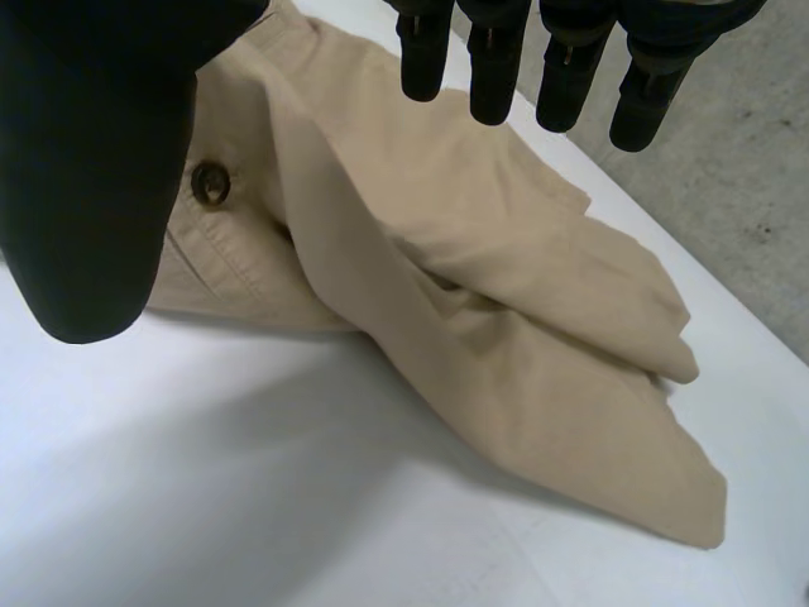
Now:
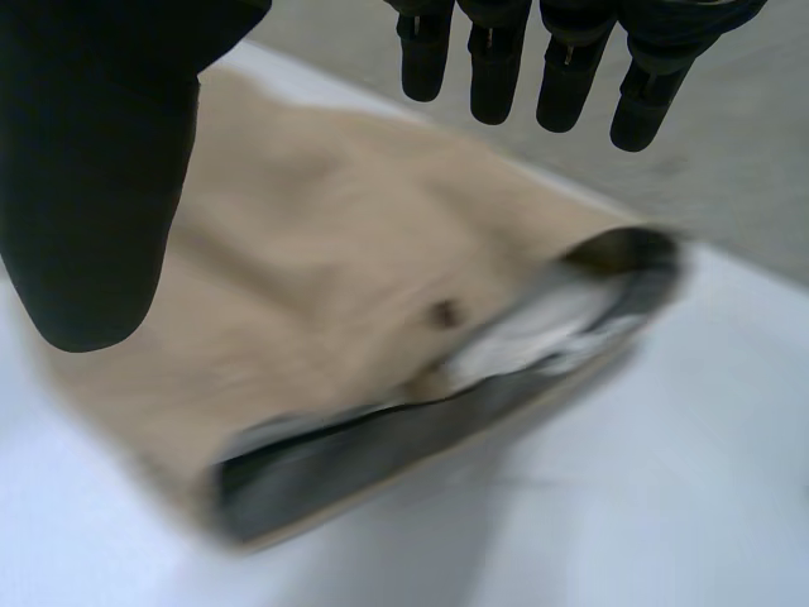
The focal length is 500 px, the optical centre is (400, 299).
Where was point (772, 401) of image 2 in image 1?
[789, 491]
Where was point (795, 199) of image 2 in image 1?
out of view
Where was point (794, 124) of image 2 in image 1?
out of view
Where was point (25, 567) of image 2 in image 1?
[26, 322]
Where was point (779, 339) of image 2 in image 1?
out of view
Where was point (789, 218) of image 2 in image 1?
out of view
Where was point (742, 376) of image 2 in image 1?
[766, 455]
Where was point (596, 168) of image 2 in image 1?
[684, 211]
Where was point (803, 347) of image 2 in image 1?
out of view
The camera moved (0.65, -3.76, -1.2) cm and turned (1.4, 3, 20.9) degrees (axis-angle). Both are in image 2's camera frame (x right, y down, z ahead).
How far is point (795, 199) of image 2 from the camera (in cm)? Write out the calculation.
Same point in image 1: out of view, so can't triangulate
Estimated depth ≈ 56.5 cm
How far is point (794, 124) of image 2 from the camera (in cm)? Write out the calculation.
Same point in image 1: out of view, so can't triangulate
Estimated depth ≈ 53.9 cm
